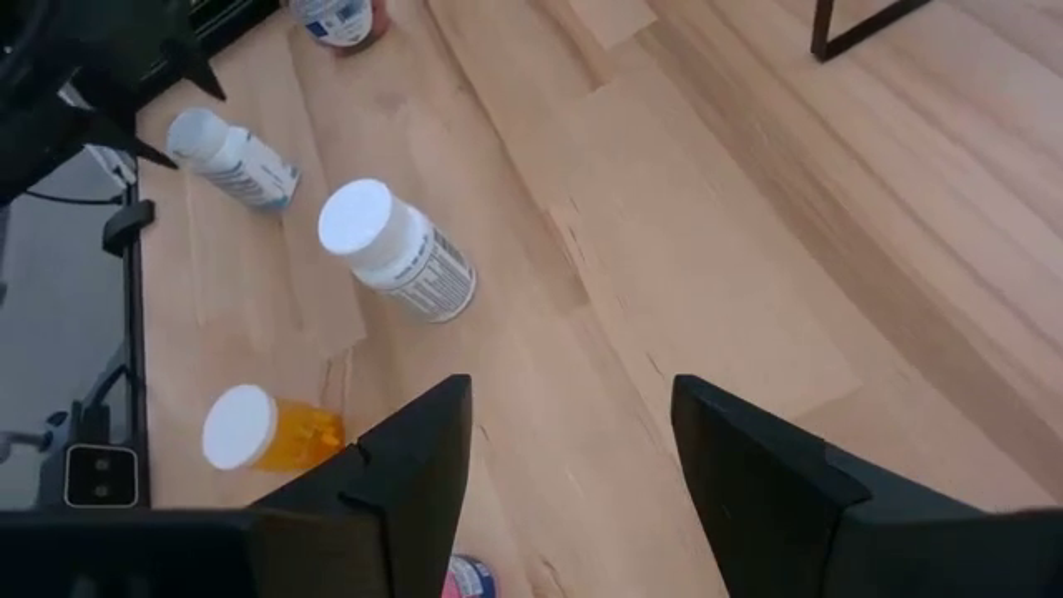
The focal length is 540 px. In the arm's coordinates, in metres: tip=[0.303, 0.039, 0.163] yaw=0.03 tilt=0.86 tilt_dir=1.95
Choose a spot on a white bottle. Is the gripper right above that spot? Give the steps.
White bottle: pixel (374, 231)
Going straight down, the gripper lands at: (687, 484)
Gap right in the picture ≈ -0.122 m
Gap up in the picture ≈ 0.111 m
Picture right, in the arm's axes = (cos(yaw), sin(yaw)) = (cos(0.03), sin(0.03)) = (1.000, 0.030)
Picture up, in the arm's axes = (-sin(yaw), cos(yaw)) = (-0.030, 1.000)
Move = gap right × picture right + gap up × picture up = -0.122 × (1.000, 0.030) + 0.111 × (-0.030, 1.000) = (-0.125, 0.107) m
New position = tip + move = (0.303, 0.039) + (-0.125, 0.107) = (0.178, 0.146) m
Distance to move = √((-0.125)² + 0.107²) = 0.165 m
Lined up (within 0.02 m)? 0.165 ≥ 0.02, so no
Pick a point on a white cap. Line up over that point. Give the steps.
White cap: pixel (241, 417)
Going straight down, the gripper lands at: (687, 484)
Gap right in the picture ≈ -0.215 m
Gap up in the picture ≈ 0.033 m
Picture right, in the arm's axes = (cos(yaw), sin(yaw)) = (cos(0.03), sin(0.03)) = (1.000, 0.030)
Picture up, in the arm's axes = (-sin(yaw), cos(yaw)) = (-0.030, 1.000)
Move = gap right × picture right + gap up × picture up = -0.215 × (1.000, 0.030) + 0.033 × (-0.030, 1.000) = (-0.216, 0.027) m
New position = tip + move = (0.303, 0.039) + (-0.216, 0.027) = (0.087, 0.066) m
Distance to move = √((-0.216)² + 0.027²) = 0.218 m
Lined up to begin with (within 0.02 m)? 0.218 ≥ 0.02, so no
